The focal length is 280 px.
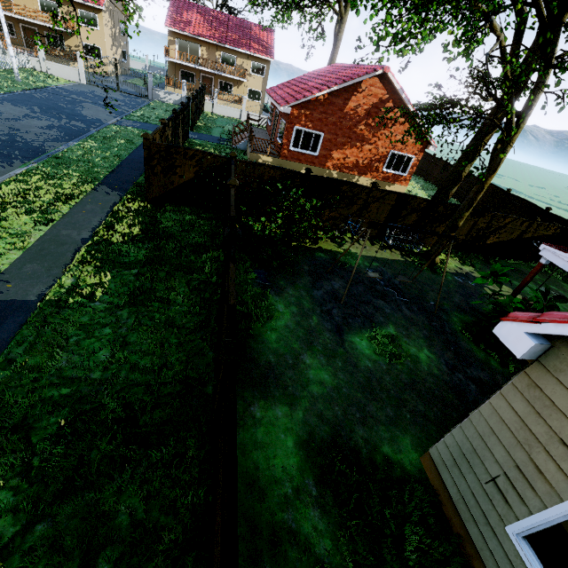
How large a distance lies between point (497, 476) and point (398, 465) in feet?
5.48

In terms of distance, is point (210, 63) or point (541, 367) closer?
point (541, 367)

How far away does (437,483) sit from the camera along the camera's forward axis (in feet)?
16.8

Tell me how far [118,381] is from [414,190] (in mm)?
25463

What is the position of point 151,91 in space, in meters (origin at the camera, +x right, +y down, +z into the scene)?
(-14.11, -20.43, 30.20)

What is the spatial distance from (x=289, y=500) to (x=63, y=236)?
30.5 ft

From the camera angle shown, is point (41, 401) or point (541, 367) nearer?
point (541, 367)

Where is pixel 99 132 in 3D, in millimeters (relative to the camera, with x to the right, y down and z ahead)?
(-11398, -9366, 17578)

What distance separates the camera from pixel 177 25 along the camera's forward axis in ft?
114

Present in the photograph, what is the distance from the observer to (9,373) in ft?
16.8

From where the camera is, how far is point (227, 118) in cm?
3188

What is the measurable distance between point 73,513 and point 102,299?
4428mm

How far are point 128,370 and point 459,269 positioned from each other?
13954mm

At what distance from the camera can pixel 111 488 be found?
13.4 feet

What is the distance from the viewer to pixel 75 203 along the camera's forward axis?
10.2 metres

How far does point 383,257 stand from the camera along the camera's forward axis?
40.7 ft

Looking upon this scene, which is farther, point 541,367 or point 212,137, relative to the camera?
point 212,137

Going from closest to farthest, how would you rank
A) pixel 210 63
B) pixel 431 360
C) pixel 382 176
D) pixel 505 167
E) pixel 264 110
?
pixel 431 360 → pixel 382 176 → pixel 210 63 → pixel 264 110 → pixel 505 167

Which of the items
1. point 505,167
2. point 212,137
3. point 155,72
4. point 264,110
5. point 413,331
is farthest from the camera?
point 505,167

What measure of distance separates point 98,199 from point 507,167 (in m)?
94.0

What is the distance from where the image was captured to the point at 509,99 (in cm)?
929

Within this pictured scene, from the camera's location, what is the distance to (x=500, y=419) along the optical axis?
163 inches

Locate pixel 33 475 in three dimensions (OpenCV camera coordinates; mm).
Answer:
(-3593, 2741, 4070)
